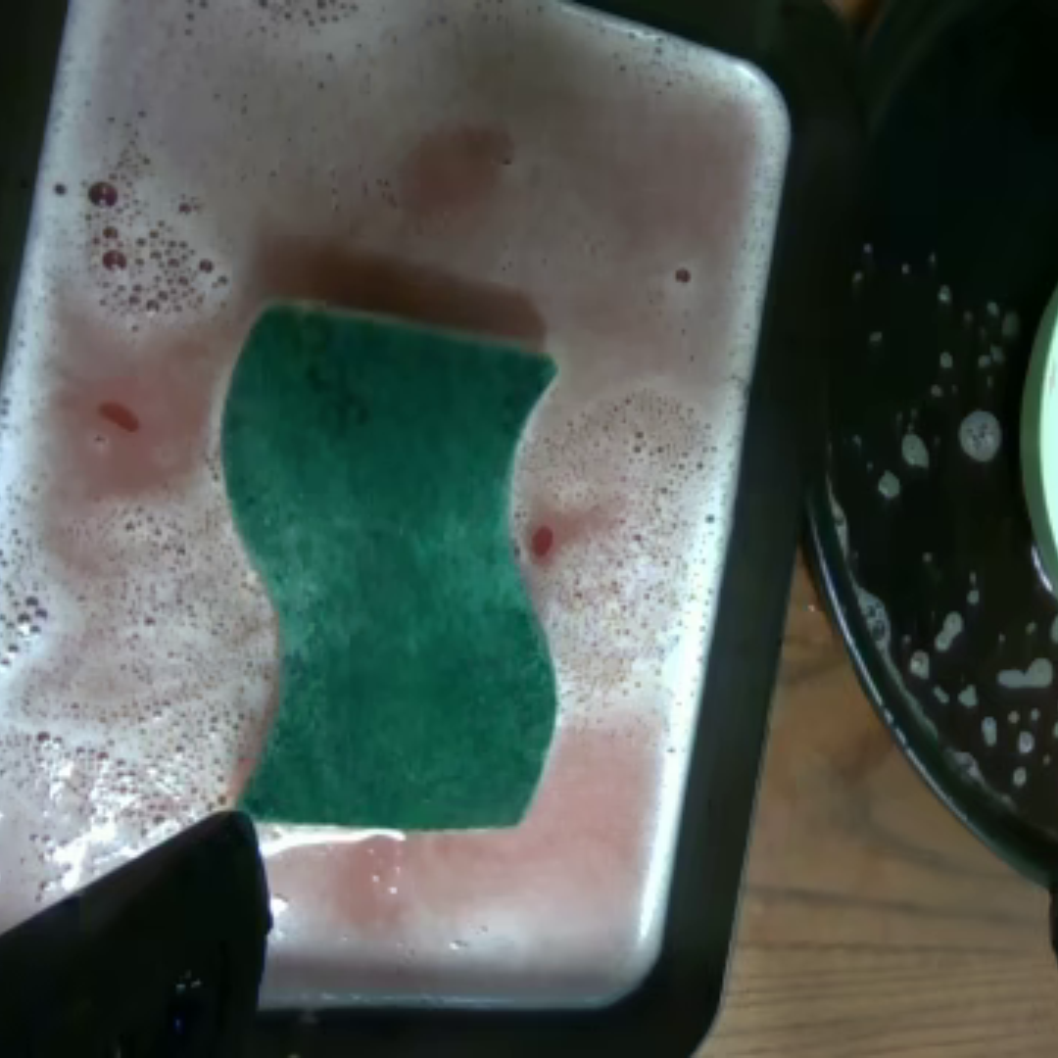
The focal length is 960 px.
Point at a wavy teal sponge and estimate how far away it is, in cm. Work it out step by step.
Pixel: (377, 407)
Endpoints: (389, 321), (389, 827)
Size in the image = 827 - 321 = 506 px
Actual size ≈ 11.5 cm
Depth = focal length · actual size / size in the image = 960 · 11.5 / 506 = 21.8 cm
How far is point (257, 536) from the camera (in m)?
0.21
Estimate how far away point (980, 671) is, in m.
0.29
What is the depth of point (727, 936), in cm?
26.2
